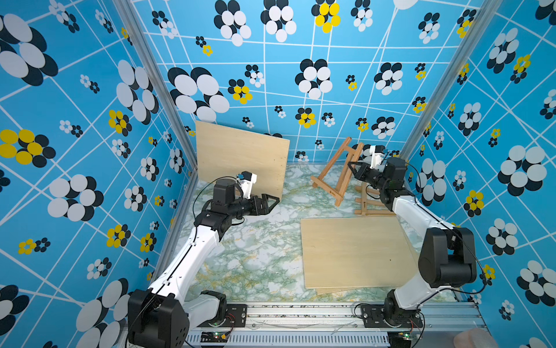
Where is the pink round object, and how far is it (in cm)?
(472, 339), 69.6 cm
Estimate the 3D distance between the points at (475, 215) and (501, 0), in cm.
70.5
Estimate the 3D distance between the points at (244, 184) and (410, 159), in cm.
95.9
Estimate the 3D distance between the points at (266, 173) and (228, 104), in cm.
37.8
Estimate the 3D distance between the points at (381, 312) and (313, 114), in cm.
86.1
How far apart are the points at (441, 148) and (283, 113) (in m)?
0.736
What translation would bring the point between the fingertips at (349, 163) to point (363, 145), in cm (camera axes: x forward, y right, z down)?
-3.0, 4.9, -6.9
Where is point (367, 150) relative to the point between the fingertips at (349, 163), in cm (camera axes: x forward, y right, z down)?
-7.3, 4.8, -4.2
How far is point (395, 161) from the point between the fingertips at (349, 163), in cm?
20.5
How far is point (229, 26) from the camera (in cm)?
76.5
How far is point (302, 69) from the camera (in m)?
0.881
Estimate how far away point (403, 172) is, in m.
0.679
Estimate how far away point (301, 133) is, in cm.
112.2
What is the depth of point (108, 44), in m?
0.658
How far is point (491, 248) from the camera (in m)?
0.717
